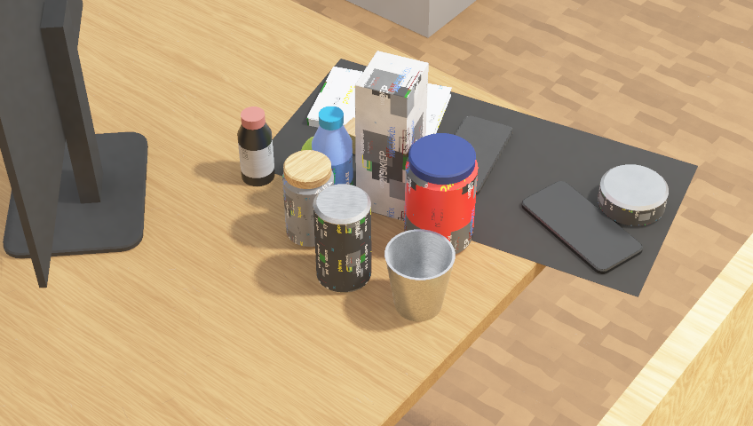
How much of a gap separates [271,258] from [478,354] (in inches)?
35.59

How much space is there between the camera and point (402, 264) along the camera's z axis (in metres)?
1.447

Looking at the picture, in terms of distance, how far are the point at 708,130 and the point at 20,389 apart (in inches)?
73.46

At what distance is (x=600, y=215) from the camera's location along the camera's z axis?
1.553 m

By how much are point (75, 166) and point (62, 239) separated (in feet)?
0.298

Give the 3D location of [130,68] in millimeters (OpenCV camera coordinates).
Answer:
(-354, -207, 1782)

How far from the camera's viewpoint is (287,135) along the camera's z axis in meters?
1.676

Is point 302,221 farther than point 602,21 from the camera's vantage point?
No

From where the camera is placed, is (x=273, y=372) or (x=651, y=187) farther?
(x=651, y=187)

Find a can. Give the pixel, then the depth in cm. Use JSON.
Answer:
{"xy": [343, 238], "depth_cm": 140.1}

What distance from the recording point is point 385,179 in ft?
4.983

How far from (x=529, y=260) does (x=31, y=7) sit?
2.125ft

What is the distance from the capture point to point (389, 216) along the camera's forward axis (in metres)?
1.561

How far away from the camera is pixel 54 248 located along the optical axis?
1.509m

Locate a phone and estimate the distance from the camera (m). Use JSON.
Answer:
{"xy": [582, 227], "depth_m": 1.537}

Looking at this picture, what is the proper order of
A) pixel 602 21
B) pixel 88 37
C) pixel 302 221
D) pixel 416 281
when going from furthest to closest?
1. pixel 602 21
2. pixel 88 37
3. pixel 302 221
4. pixel 416 281

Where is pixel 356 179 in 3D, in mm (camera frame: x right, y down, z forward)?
(-25, -41, 1538)

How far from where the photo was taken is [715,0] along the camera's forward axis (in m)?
3.164

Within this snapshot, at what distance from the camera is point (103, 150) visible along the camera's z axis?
1639 mm
